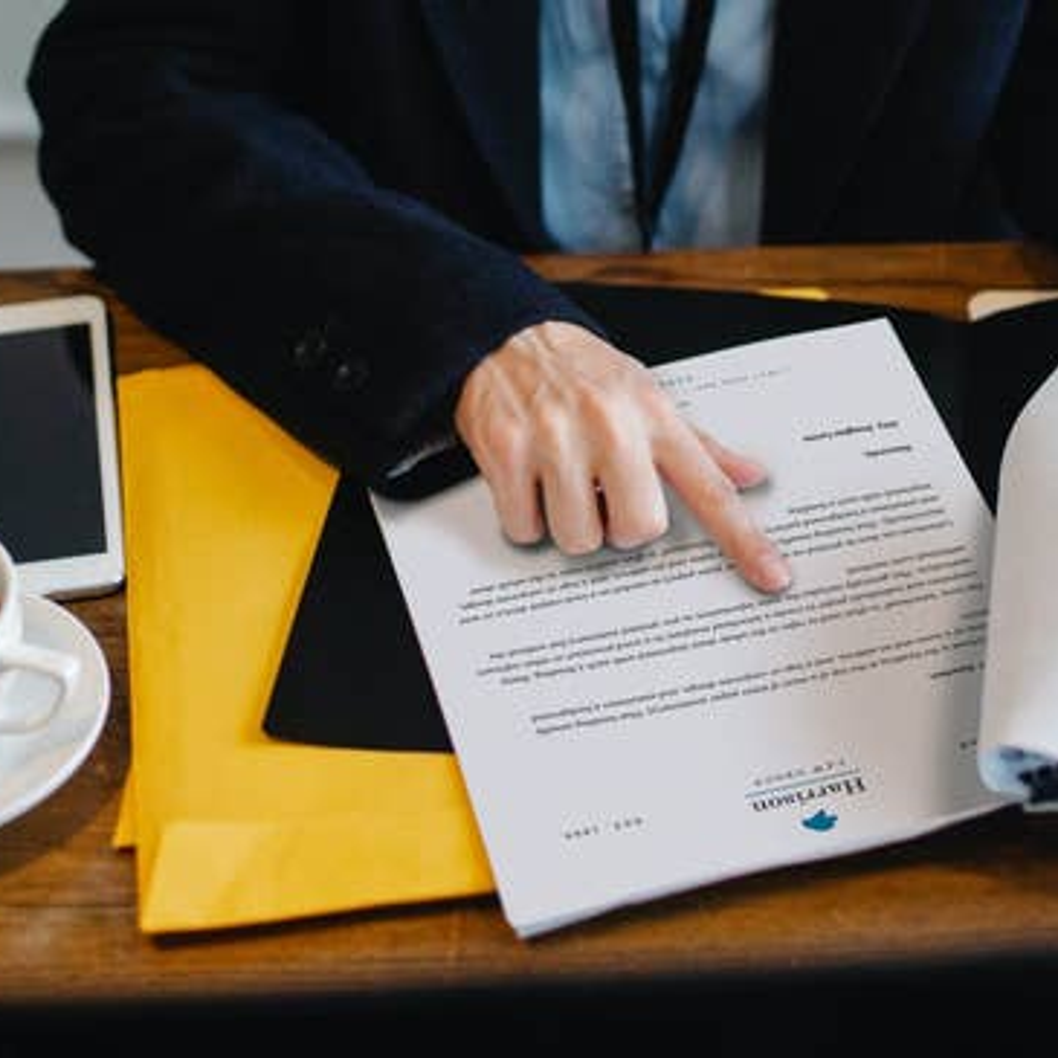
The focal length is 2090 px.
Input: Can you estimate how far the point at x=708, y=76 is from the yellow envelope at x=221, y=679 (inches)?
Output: 19.3 inches.
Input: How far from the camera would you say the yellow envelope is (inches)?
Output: 30.2 inches.
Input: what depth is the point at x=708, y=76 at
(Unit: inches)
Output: 43.9 inches.
